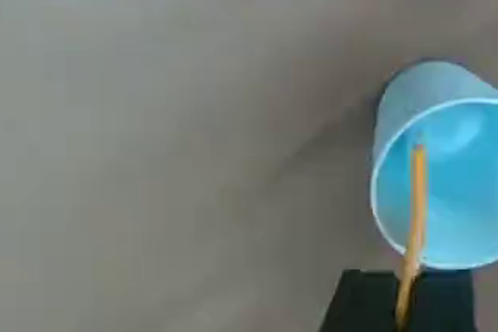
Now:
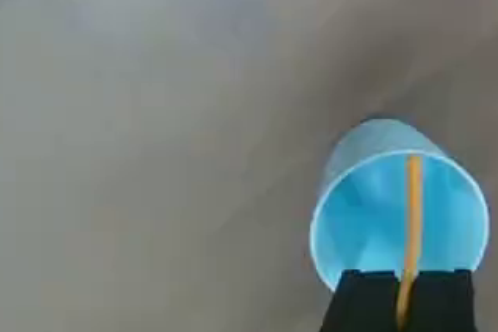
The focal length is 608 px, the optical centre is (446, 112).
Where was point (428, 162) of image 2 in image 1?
[481, 116]
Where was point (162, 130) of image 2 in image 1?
[197, 71]
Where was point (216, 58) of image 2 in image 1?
out of view
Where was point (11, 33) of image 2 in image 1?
out of view
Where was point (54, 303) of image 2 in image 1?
[69, 260]
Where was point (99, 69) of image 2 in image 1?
[132, 0]
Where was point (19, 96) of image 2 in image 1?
[43, 26]
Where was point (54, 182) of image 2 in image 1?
[76, 125]
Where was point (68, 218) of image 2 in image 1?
[89, 166]
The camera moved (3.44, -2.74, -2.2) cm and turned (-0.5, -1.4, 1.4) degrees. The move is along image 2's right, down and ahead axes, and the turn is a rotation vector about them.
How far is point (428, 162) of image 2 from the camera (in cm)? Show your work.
In image 1: (481, 116)
Lens distortion: small
Corrected for the turn = (481, 116) rotated by (0.5, 1.4, -1.4) degrees = (496, 110)
Shift in x = 496 − 428 = 68 px
Pixels from centre = 496 − 446 = 50 px
Depth = (focal length × move right − pixels from centre × move ahead) / shift = (608 × 3.44 − 50 × (-2.2)) / 68 = (2091.52 − (-110)) / 68 = 2201.52 / 68 = 32.4 cm
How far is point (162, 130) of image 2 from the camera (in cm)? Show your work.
In image 1: (197, 71)
Lens distortion: small
Corrected for the turn = (197, 71) rotated by (0.5, 1.4, -1.4) degrees = (213, 72)
Shift in y = 72 − 130 = -58 px
Pixels from centre = 72 − 112 = -40 px
Depth = (focal length × move down − pixels from centre × move ahead) / shift = (608 × (-2.74) − (-40) × (-2.2)) / (-58) = (-1665.92 − 88) / (-58) = -1753.92 / (-58) = 30.2 cm
